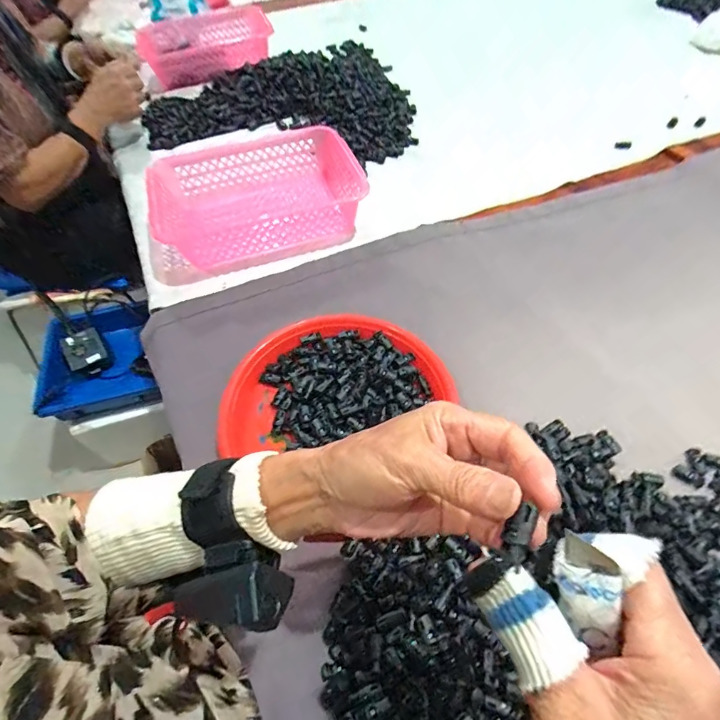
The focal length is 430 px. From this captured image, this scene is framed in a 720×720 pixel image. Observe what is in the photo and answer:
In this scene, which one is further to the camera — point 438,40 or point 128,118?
point 438,40

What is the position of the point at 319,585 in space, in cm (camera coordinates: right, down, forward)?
(-3.7, 20.3, 38.7)

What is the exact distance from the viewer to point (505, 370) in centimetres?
57.7

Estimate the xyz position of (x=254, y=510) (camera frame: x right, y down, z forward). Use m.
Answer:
(-0.059, 0.084, 0.240)

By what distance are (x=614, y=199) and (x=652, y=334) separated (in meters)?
0.252

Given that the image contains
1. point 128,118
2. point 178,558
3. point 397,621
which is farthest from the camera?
point 128,118

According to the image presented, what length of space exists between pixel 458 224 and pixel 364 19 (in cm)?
91.4

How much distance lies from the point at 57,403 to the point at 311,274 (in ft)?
1.934

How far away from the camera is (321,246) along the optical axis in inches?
26.83

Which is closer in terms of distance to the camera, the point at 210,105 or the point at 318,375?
the point at 318,375

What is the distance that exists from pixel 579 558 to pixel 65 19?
6.859 feet

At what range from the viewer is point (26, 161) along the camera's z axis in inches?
28.28

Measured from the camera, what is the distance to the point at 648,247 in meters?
0.617

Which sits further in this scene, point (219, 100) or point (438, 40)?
point (438, 40)

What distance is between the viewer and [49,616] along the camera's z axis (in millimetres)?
231

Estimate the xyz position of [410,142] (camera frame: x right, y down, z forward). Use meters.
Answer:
(0.098, -0.424, 0.835)

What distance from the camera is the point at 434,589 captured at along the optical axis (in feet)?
1.207

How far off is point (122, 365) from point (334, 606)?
75.7cm

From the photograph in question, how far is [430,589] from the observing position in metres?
0.369

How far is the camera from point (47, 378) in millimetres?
872

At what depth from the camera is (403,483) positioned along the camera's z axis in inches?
7.93

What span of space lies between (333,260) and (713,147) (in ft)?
2.371

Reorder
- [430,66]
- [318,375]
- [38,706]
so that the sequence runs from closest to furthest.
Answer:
[38,706]
[318,375]
[430,66]
